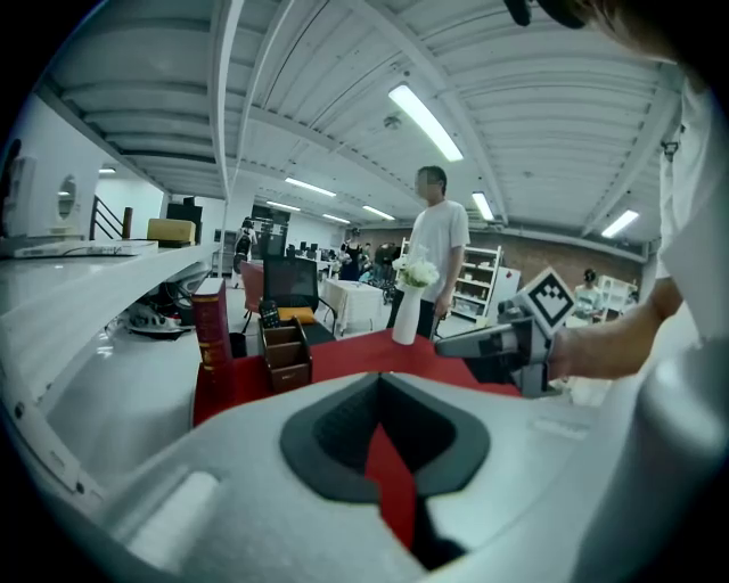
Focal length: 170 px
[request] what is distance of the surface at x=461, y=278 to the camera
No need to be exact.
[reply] That's 4.3 metres.
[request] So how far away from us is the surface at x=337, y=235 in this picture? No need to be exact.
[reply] 5.2 metres.
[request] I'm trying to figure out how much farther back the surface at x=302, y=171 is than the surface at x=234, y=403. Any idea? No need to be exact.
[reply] Something like 3.2 metres.
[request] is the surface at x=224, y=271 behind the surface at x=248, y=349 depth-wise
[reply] Yes.
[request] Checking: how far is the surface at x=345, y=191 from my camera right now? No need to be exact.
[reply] Maybe 4.4 metres.
